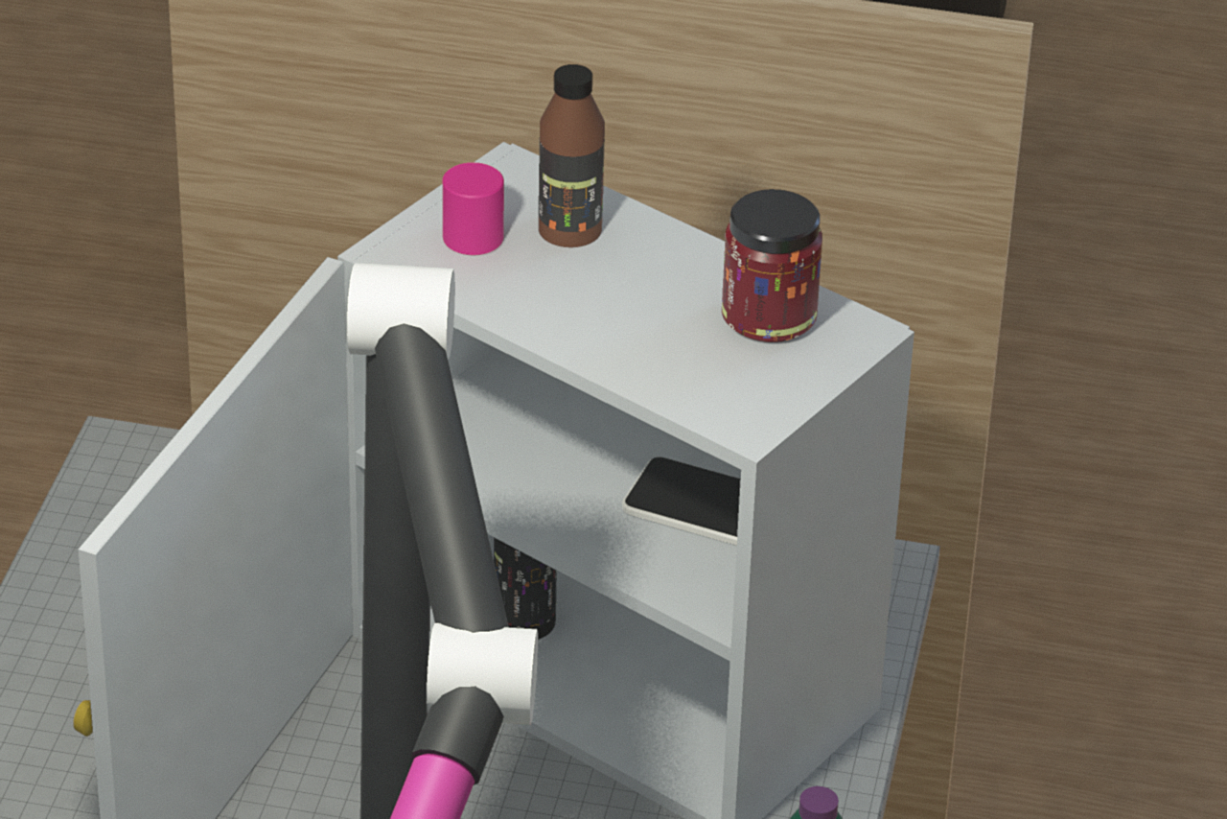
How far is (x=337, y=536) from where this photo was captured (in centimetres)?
311.2

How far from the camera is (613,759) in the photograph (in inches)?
121.15

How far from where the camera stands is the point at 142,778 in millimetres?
2868

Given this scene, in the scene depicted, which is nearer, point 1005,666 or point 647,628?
point 647,628

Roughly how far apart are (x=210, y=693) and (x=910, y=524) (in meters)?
0.991

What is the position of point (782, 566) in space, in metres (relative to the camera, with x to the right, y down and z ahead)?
(0.128, 0.119, 2.886)

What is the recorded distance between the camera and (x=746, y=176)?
351.6cm

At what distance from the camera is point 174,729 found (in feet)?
9.518

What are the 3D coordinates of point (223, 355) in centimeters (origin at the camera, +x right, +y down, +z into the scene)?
(-38.7, -5.4, 377.8)

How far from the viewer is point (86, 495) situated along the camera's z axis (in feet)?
10.971

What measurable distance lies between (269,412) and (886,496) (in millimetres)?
489

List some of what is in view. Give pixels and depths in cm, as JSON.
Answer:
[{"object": "jar", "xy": [772, 266], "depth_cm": 284.3}, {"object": "bottle", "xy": [571, 161], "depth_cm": 293.5}]

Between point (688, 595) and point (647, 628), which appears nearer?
point (688, 595)

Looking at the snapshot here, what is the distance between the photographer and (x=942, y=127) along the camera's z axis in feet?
11.281

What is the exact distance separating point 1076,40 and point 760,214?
2.720 m

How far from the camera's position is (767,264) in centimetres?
284.3

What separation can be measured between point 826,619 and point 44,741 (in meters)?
0.649

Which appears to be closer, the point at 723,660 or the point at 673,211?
the point at 723,660
